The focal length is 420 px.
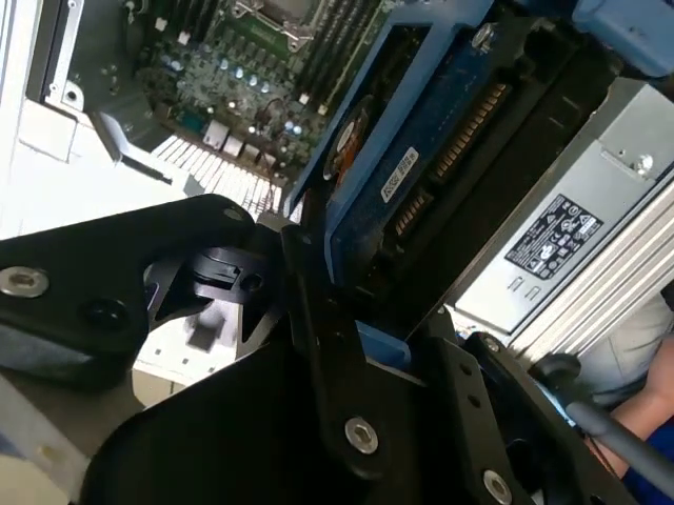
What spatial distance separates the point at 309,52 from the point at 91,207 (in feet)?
0.771

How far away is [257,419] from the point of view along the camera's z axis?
0.070 m

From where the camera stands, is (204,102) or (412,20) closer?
(412,20)

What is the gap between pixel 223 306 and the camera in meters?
0.546

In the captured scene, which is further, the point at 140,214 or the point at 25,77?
the point at 25,77

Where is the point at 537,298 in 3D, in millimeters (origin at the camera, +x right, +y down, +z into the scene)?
(175, 41, 358)

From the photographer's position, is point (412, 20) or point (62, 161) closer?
point (412, 20)

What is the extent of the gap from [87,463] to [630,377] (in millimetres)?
1063

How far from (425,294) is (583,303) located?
0.573 m

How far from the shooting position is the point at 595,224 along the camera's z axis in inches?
12.82

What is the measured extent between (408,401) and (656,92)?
309 mm

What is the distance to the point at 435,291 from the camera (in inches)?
4.09

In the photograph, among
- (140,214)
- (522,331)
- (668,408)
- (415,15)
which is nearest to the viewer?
(140,214)

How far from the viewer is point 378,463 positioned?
0.207ft

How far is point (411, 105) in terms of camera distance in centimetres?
11.7

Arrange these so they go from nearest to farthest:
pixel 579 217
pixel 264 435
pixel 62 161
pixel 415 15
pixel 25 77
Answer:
1. pixel 264 435
2. pixel 415 15
3. pixel 25 77
4. pixel 62 161
5. pixel 579 217

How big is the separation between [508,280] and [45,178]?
364 millimetres

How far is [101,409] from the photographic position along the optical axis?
0.063 m

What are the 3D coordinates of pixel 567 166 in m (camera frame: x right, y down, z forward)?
(0.172, -0.062, 0.306)

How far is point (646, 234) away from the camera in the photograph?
0.327 meters

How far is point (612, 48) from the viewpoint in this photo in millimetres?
80

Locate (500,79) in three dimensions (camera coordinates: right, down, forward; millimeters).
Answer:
(36, -37, 90)

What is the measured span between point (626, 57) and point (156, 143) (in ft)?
1.091
